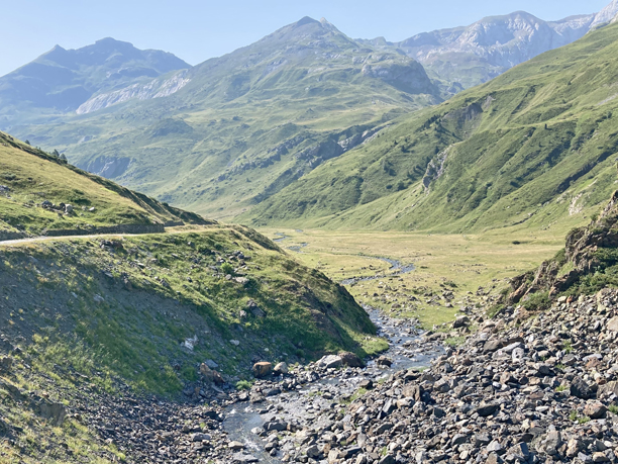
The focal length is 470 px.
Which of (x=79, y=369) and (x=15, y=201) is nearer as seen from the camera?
(x=79, y=369)

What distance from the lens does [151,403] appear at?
135ft

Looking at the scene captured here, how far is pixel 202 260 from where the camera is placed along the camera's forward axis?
74.6 meters

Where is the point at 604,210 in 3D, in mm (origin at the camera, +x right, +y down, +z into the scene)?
(33992, -2427, 53228)

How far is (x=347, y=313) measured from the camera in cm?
7412

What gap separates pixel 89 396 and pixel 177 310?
20121mm

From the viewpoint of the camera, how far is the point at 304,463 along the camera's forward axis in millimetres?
32751

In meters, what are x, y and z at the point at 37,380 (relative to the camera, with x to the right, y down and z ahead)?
(-20.29, 11.12, 35.06)

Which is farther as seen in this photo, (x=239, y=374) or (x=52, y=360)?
(x=239, y=374)

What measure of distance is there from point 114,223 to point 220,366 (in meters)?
39.3

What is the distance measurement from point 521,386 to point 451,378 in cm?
552

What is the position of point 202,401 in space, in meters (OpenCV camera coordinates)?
(-10.24, 16.33, 44.89)

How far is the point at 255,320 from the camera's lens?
61.9 m

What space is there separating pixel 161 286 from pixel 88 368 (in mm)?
19473

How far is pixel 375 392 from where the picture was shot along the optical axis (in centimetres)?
4019

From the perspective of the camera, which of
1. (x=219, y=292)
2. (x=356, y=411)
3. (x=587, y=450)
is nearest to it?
(x=587, y=450)

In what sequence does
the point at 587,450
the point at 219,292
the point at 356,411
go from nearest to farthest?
the point at 587,450 → the point at 356,411 → the point at 219,292

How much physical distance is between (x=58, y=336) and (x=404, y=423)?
102ft

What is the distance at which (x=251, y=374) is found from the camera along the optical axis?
52663mm

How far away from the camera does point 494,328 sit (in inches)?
2043

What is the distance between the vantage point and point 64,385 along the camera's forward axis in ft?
120

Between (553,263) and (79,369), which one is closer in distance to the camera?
(79,369)

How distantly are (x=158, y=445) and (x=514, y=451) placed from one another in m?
24.9
